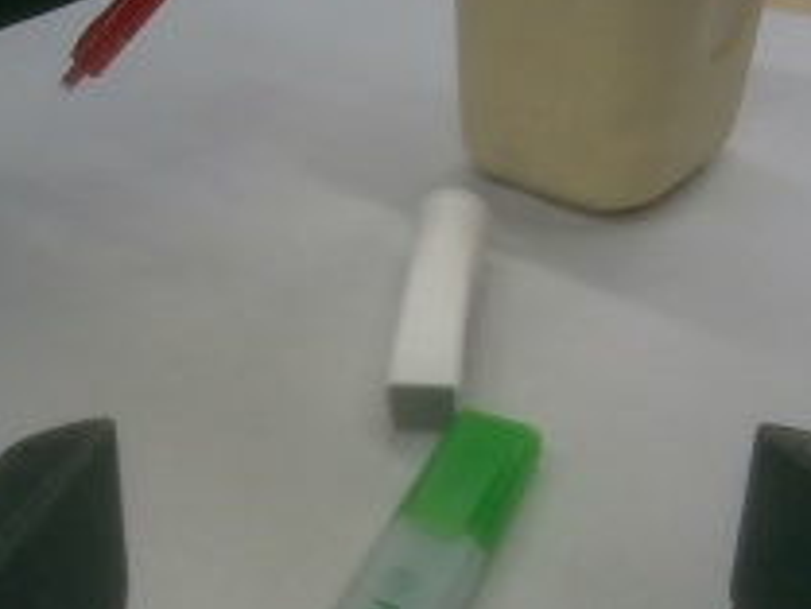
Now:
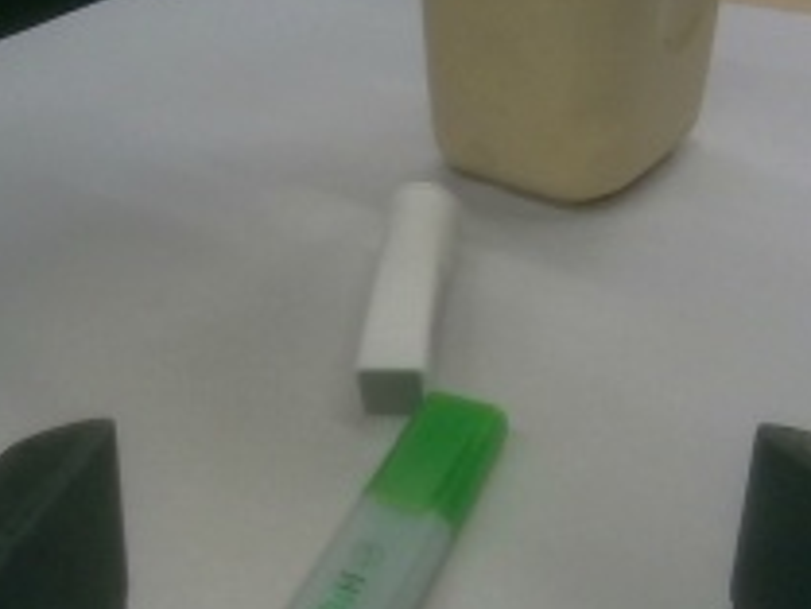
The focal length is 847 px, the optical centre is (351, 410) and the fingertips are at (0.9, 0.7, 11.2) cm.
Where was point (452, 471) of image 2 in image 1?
[487, 495]
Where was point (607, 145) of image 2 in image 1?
[642, 155]
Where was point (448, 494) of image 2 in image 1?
[482, 519]
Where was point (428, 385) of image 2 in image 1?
[460, 402]
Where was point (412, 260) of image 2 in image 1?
[443, 272]
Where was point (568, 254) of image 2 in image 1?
[599, 264]
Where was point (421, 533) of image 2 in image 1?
[455, 559]
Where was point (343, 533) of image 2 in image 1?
[375, 557]
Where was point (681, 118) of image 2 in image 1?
[717, 129]
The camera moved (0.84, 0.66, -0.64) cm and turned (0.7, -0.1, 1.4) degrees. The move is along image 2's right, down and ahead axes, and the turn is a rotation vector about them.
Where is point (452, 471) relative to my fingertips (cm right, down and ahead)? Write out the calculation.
In image 1: (487, 495)
Lens distortion: small
With the camera's turn undone = (487, 495) rotated by (-0.7, 0.1, -1.4) degrees = (491, 502)
Shift in x = 491 - 452 = 39 px
Pixels from centre = 491 - 351 = 140 px
Depth = (focal length · move right - pixels from centre · move ahead) / shift = (847 · 0.84 - 140 · (-0.64)) / 39 = (711.48 - (-89.6)) / 39 = 801.08 / 39 = 20.5 cm
Right of the camera = (x - centre x) · depth / focal length = (452 - 351) · 20.5 / 847 = 2.4 cm
Down from the camera = (y - centre y) · depth / focal length = (471 - 410) · 20.5 / 847 = 1.5 cm
From the fingertips = (right, down, depth) - fingertips = (2.4, 1.5, 20.5) - (0.9, 0.7, 11.2) = (1.5, 0.8, 9.3) cm
Would the fingertips close on that exact spot? no
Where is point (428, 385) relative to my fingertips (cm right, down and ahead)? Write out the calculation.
In image 1: (460, 402)
Lens distortion: small
With the camera's turn undone = (460, 402) rotated by (-0.7, 0.1, -1.4) degrees = (461, 410)
Shift in x = 461 - 428 = 33 px
Pixels from centre = 461 - 351 = 110 px
Depth = (focal length · move right - pixels from centre · move ahead) / shift = (847 · 0.84 - 110 · (-0.64)) / 33 = (711.48 - (-70.4)) / 33 = 781.88 / 33 = 23.7 cm
Right of the camera = (x - centre x) · depth / focal length = (428 - 351) · 23.7 / 847 = 2.2 cm
Down from the camera = (y - centre y) · depth / focal length = (385 - 410) · 23.7 / 847 = -0.7 cm
From the fingertips = (right, down, depth) - fingertips = (2.2, -0.7, 23.7) - (0.9, 0.7, 11.2) = (1.3, -1.4, 12.5) cm
Would the fingertips close on that exact spot? no
